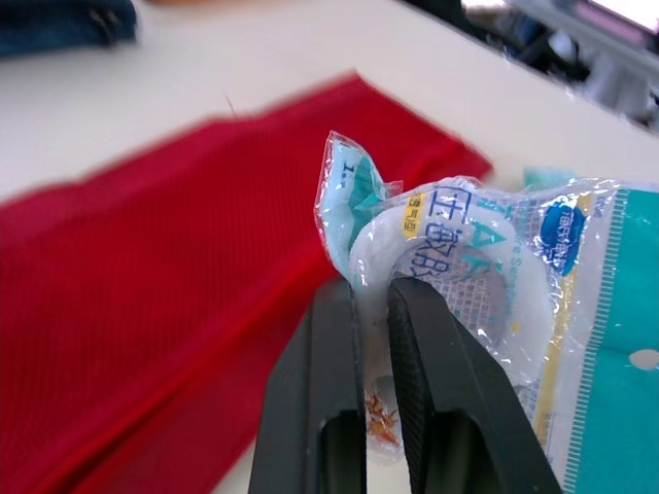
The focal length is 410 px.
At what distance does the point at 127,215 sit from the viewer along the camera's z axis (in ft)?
0.74

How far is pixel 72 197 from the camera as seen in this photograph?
0.23 meters

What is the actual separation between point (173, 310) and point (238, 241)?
0.187ft

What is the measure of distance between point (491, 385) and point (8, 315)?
0.20 m

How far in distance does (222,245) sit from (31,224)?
97 mm

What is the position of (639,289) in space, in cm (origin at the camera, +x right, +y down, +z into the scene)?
(8.0, 1.1, 10.3)

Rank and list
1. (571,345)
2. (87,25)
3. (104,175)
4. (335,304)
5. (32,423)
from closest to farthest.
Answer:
(335,304) → (571,345) → (32,423) → (104,175) → (87,25)

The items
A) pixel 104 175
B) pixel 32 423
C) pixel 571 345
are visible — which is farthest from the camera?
pixel 104 175

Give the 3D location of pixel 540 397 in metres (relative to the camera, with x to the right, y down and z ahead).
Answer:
(0.053, 0.039, 0.102)

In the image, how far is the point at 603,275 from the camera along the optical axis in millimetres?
105

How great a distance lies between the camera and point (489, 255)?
9.4 cm

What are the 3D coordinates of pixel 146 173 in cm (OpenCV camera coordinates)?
(-11.6, -4.6, 25.2)

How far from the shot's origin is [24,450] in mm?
149

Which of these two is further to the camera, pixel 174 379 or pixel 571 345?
pixel 174 379

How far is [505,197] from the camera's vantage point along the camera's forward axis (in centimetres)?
10.3

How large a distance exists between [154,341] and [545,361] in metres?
0.16

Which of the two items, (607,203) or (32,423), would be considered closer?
(607,203)

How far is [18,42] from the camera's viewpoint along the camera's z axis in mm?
304

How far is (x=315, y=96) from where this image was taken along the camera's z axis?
1.242 feet

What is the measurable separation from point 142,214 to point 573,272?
214mm

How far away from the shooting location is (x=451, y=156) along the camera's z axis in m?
0.37

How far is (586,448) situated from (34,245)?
0.24 metres

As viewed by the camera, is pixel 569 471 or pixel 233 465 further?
pixel 233 465
